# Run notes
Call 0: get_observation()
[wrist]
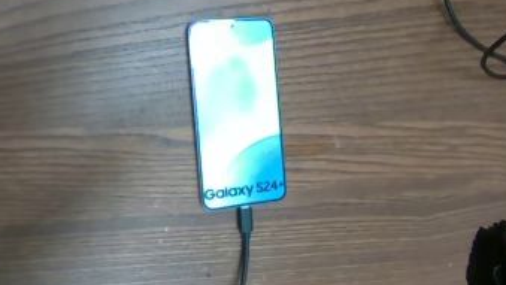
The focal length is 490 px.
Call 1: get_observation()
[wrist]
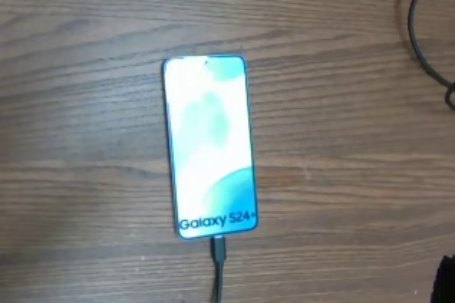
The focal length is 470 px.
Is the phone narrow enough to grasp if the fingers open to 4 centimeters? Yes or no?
no
